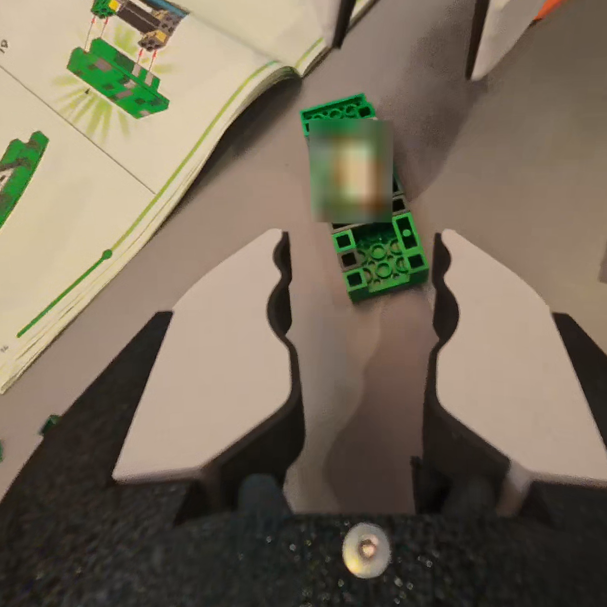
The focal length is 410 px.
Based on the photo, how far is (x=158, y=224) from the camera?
0.639 ft

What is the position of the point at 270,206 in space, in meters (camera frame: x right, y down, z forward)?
(-0.014, -0.045, 0.187)

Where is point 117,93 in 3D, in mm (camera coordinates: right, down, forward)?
(-91, -105, 211)

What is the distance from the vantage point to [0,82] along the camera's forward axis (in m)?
0.239

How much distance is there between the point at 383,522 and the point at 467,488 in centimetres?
1.5

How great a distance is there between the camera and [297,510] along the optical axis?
152 mm

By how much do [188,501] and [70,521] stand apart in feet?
0.049

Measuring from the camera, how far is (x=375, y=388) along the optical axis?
156 millimetres

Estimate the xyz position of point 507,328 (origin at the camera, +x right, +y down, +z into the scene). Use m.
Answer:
(0.044, 0.005, 0.084)

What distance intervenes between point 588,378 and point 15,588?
90mm

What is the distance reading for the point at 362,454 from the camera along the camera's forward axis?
5.95 inches

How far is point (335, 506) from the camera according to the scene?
0.490 ft

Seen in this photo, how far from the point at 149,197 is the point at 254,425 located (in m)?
0.157

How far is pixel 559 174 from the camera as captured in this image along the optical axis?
0.158 metres

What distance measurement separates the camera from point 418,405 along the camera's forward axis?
0.150 metres

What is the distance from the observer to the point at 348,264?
0.161m

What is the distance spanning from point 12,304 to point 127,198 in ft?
0.215
